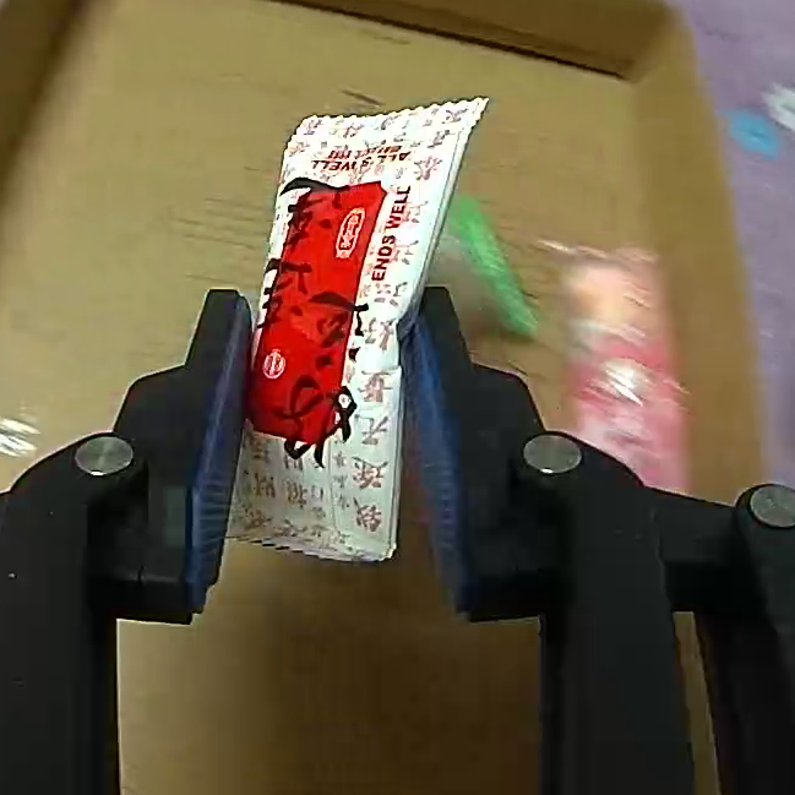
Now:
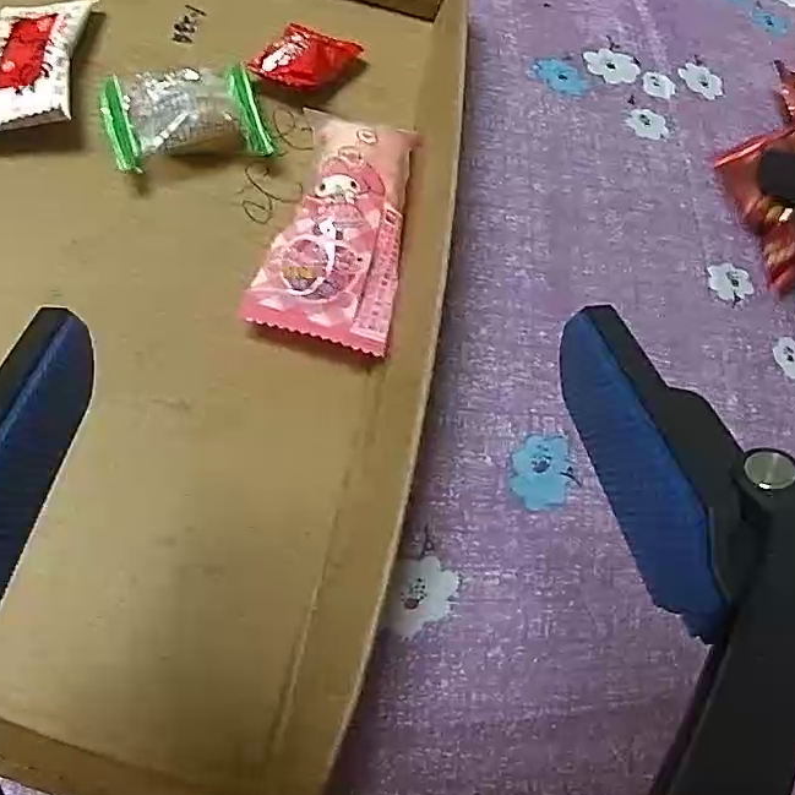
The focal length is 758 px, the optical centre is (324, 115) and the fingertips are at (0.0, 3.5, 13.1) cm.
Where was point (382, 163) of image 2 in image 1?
[656, 323]
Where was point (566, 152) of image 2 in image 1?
[781, 237]
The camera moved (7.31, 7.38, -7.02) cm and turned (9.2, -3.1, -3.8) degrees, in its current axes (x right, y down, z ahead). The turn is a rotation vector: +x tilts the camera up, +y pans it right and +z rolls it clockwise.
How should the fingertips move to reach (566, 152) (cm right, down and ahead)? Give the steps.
Match in image 1: (781, 237)
Lens distortion: too large to triangulate
Estimated depth ≈ 27.7 cm
Right of the camera ≈ 9.2 cm
Down from the camera ≈ 1.4 cm
Offset = (right, down, depth) - fingertips = (9.2, 1.4, 27.7) - (0.0, 3.5, 13.1) = (9.2, -2.1, 14.6) cm
Is that point where the fingertips would close? no
